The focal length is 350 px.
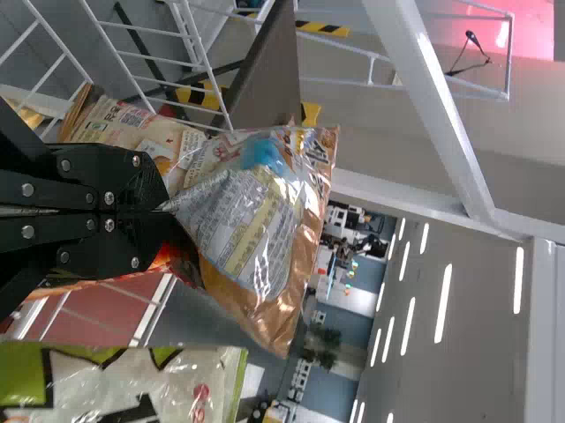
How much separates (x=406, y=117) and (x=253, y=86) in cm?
95.5

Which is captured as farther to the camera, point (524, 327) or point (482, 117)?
point (482, 117)

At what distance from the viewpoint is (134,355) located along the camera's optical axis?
20.9 centimetres

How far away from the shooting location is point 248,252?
131 mm

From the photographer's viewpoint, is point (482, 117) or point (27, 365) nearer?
point (27, 365)

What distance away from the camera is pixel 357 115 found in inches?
70.64

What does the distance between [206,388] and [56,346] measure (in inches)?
3.55

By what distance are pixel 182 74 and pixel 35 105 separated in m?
1.84

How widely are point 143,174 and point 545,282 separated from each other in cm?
25.8

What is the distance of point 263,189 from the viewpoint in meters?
0.14

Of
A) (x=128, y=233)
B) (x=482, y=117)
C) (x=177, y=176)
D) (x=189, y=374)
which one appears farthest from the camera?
(x=482, y=117)

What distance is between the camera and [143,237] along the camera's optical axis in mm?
135

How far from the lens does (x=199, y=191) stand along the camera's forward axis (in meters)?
0.14

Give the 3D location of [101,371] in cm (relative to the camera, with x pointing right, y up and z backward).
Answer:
(-10.4, -9.2, -19.5)

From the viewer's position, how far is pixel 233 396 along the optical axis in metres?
0.23

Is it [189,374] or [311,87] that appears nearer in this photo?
[189,374]

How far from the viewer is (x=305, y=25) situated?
199.0 centimetres

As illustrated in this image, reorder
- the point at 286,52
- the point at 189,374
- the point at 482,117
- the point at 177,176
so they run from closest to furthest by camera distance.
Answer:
the point at 177,176
the point at 189,374
the point at 286,52
the point at 482,117

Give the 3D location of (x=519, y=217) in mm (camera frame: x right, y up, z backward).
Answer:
(170, -6, -251)

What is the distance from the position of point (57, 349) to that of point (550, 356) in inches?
11.58

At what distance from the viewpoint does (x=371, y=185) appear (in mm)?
270

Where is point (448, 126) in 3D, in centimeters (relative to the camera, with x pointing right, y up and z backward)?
(8.8, 4.6, -18.9)

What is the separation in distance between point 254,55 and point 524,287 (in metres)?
0.97
